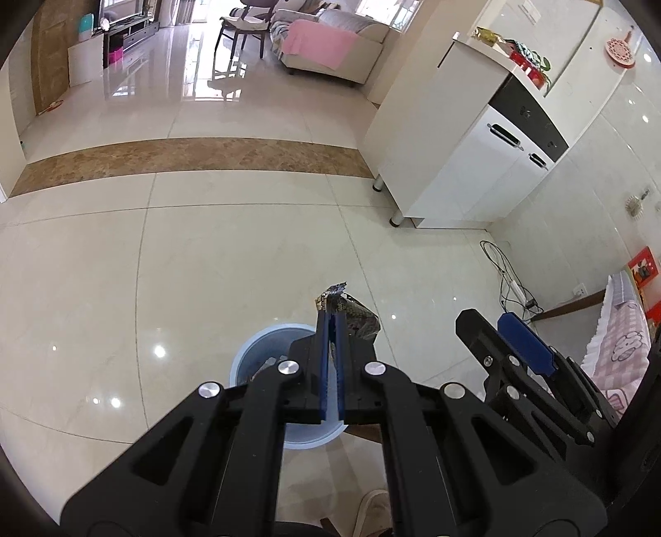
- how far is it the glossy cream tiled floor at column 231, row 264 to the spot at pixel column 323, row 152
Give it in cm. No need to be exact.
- 84cm
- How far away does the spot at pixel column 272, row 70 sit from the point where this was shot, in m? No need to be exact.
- 1.88m
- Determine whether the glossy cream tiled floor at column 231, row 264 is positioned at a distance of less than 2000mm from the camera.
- yes
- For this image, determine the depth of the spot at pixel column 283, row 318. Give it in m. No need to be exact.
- 0.74m
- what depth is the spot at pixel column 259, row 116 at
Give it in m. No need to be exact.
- 1.32m
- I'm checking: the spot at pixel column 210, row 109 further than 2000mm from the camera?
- no
